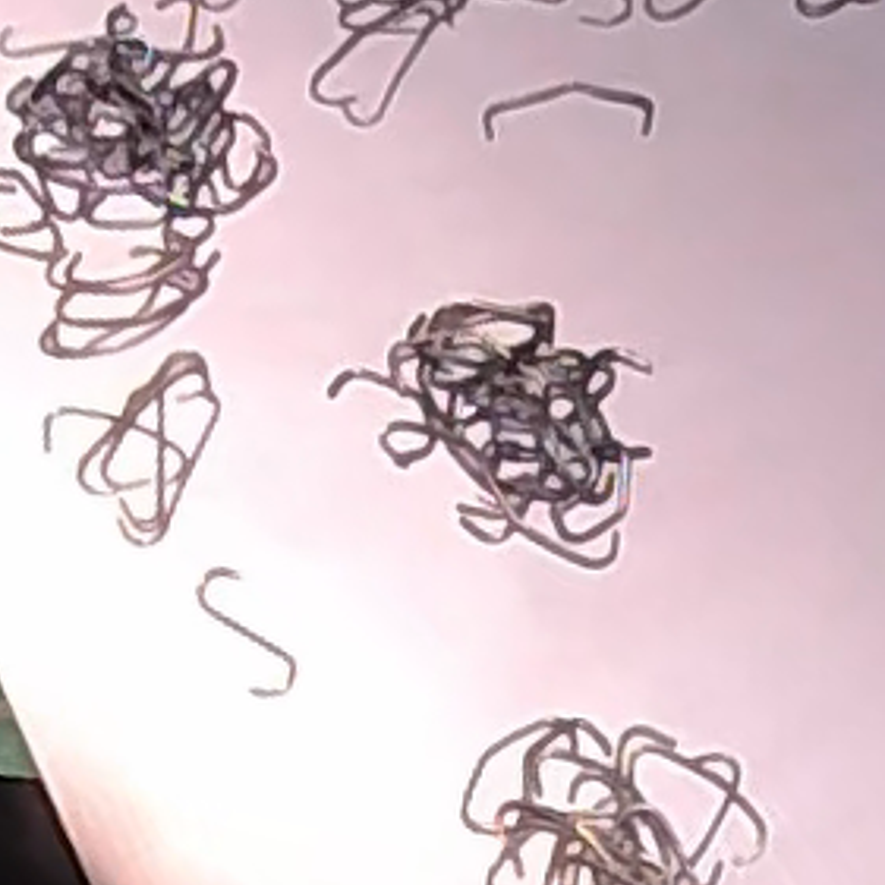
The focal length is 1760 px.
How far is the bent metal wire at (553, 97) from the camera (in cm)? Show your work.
Edge pixels: (481, 112), (655, 110)
True size ≈ 4.7 cm
Size in the image = √((655 − 481)² + (112 − 110)²) = 174 px
Depth = focal length × true size ÷ size in the image = 1760 × 4.7 ÷ 174 = 47.5 cm
